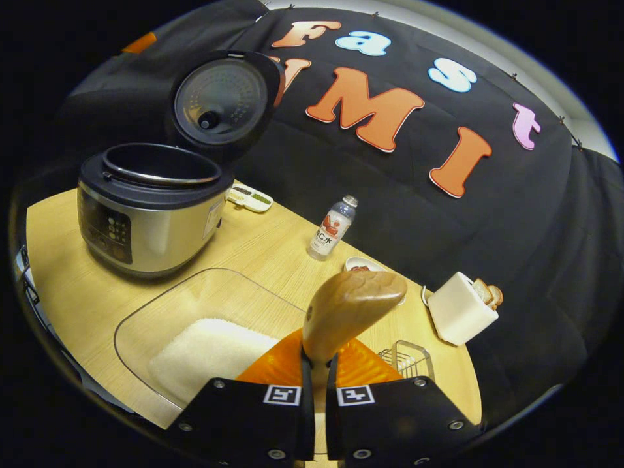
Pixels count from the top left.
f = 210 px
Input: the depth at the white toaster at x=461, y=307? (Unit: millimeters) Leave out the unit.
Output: 407
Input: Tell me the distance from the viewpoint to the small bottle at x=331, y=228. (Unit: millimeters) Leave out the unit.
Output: 496
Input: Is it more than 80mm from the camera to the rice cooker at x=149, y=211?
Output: Yes.
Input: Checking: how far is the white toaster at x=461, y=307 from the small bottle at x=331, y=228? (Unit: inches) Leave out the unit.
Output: 17
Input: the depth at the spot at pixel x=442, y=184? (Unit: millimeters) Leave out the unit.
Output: 602
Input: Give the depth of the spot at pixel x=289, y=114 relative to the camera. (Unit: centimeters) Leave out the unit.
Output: 66
